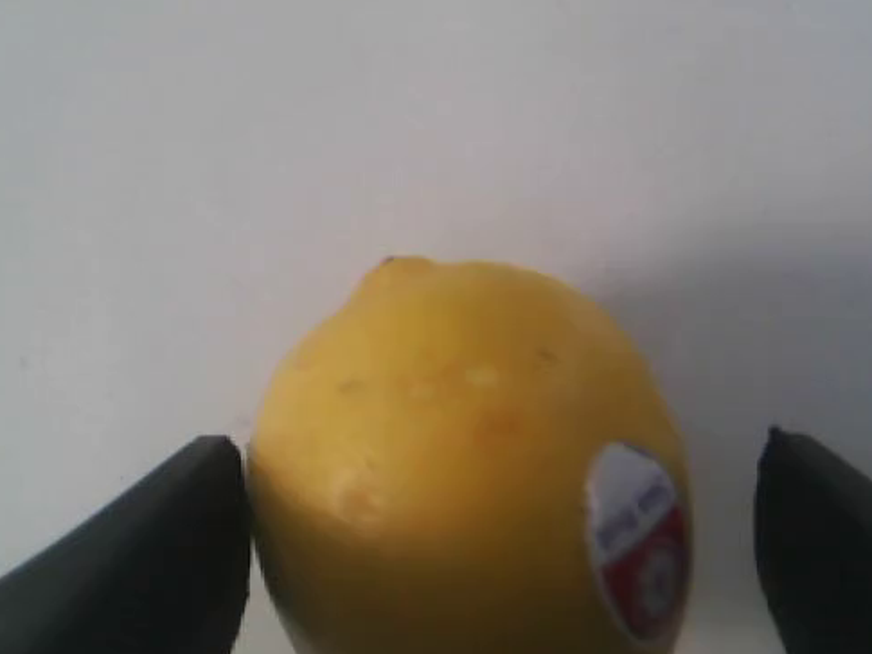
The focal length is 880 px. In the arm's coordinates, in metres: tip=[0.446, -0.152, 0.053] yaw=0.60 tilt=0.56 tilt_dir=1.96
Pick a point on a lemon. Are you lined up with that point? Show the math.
Lemon: pixel (459, 498)
Going straight down, the gripper lands at: (505, 497)
Offset right in the picture ≈ -0.008 m
Offset up in the picture ≈ 0.002 m
Picture right, in the arm's axes = (cos(yaw), sin(yaw)) = (cos(0.60), sin(0.60)) = (0.825, 0.565)
Picture up, in the arm's axes = (-sin(yaw), cos(yaw)) = (-0.565, 0.825)
Move = offset right * picture right + offset up * picture up = -0.008 * (0.825, 0.565) + 0.002 * (-0.565, 0.825) = (-0.008, -0.003) m
Target = tip + move = (0.446, -0.152) + (-0.008, -0.003) = (0.438, -0.155) m
Length of the move = sqrt((-0.008)^2 + (-0.003)^2) = 0.009 m
Lined up (within 0.02 m)? 0.009 < 0.02, so yes
